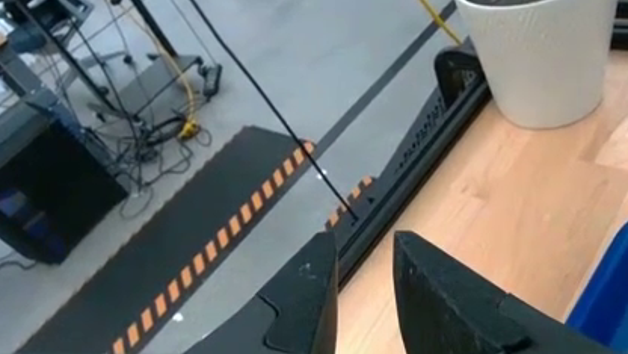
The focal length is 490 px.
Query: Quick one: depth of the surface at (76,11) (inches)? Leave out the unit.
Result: 102.8
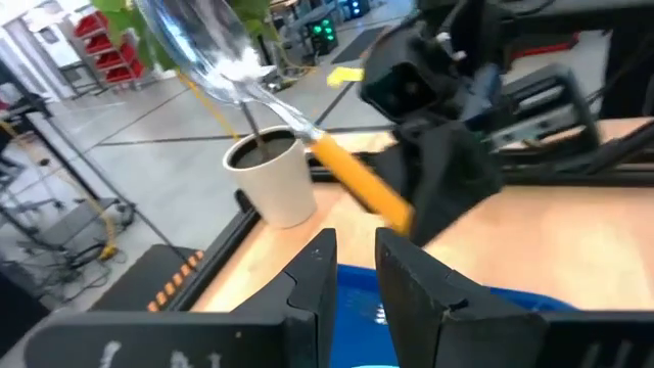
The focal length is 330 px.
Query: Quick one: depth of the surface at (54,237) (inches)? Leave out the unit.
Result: 94.7
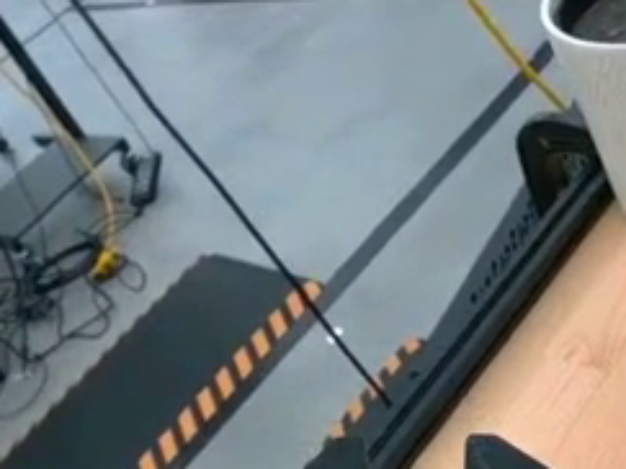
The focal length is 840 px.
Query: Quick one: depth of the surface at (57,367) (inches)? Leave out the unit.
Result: 88.8
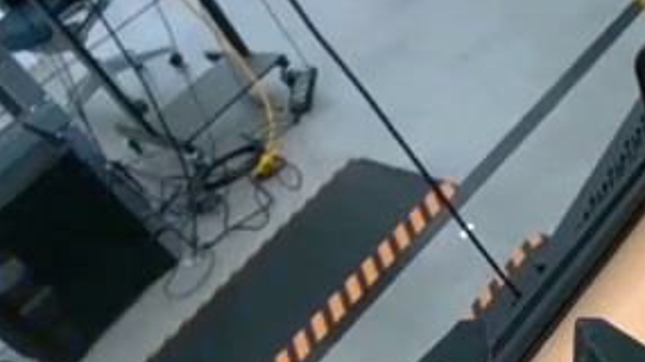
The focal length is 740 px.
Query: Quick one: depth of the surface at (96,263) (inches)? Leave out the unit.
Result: 91.7
